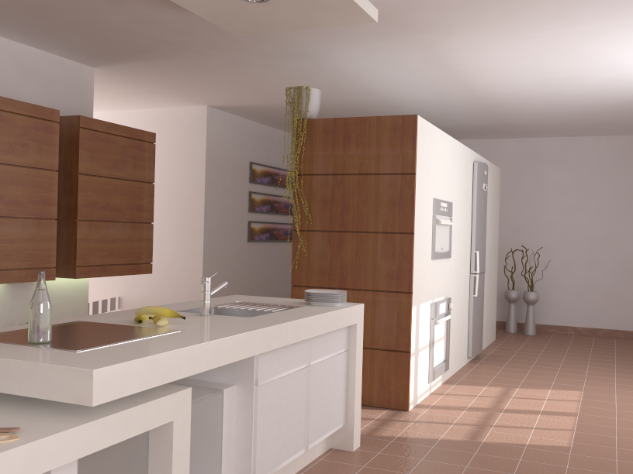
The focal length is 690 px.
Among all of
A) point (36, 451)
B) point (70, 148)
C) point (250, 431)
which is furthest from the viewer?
point (70, 148)

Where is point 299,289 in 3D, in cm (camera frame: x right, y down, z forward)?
(-12, 38, 493)

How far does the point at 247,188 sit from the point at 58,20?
385cm

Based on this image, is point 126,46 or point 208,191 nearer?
point 126,46

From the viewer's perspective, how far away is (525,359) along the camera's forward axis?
6707 millimetres

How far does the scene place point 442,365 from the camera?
17.7ft

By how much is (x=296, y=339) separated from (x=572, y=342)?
5.81 meters

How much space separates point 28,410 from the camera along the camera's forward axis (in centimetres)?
201

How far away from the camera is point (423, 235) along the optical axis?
4851 millimetres

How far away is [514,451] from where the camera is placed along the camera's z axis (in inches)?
149

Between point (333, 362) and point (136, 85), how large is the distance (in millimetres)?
3902

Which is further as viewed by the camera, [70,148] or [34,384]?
[70,148]

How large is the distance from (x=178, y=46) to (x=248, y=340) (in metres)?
3.03

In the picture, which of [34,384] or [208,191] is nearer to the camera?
[34,384]

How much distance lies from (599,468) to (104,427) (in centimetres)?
270

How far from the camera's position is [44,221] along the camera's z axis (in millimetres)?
4778

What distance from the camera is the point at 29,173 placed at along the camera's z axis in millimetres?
4643

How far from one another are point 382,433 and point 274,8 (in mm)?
2495

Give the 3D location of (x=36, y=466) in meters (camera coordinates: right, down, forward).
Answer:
(-0.70, 0.57, 1.73)

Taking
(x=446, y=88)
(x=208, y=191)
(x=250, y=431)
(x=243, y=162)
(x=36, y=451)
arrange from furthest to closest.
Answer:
(x=243, y=162) → (x=208, y=191) → (x=446, y=88) → (x=250, y=431) → (x=36, y=451)

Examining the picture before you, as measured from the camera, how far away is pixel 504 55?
16.1 ft

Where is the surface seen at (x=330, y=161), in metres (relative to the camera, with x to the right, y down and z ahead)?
(0.10, -0.53, 4.84)

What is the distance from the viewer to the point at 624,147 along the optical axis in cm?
839
